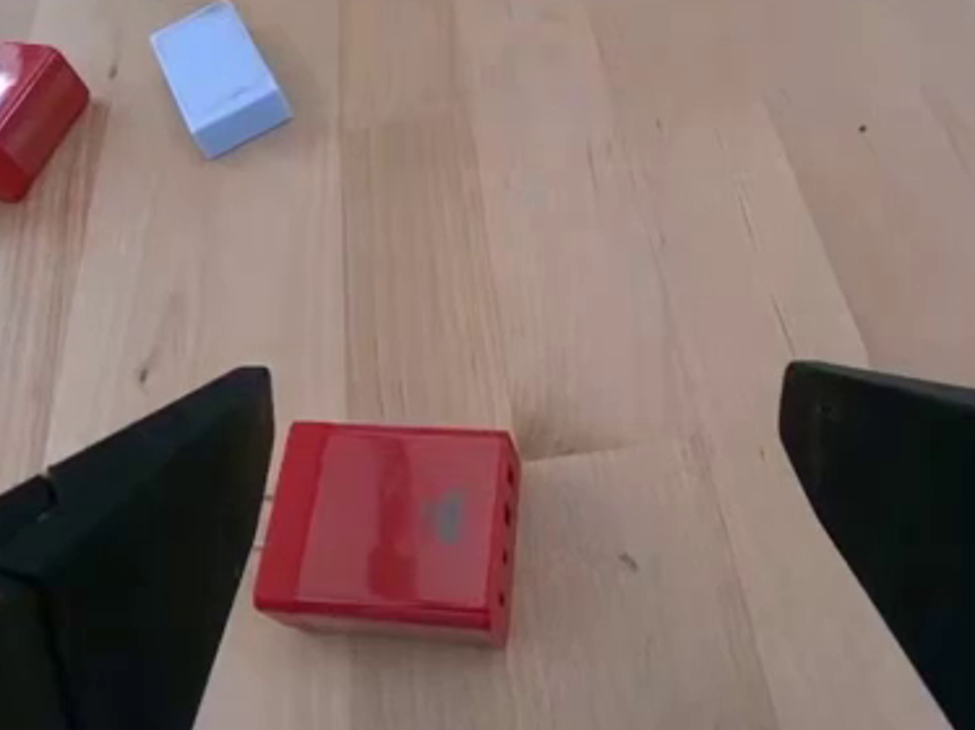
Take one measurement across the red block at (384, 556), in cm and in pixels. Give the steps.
True size ≈ 4.5 cm
Edges: (378, 629), (397, 427)
Apparent size = √((397 - 378)² + (629 - 427)²) = 203 px
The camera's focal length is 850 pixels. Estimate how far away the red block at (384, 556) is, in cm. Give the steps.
Distance = focal length · true size / apparent size = 850 · 4.5 / 203 = 18.8 cm
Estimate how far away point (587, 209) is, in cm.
26.3
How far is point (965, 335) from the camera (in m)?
0.219
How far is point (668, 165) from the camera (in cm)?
26.6
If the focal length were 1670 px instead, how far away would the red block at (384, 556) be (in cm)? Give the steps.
Distance = focal length · true size / apparent size = 1670 · 4.5 / 203 = 37.0 cm
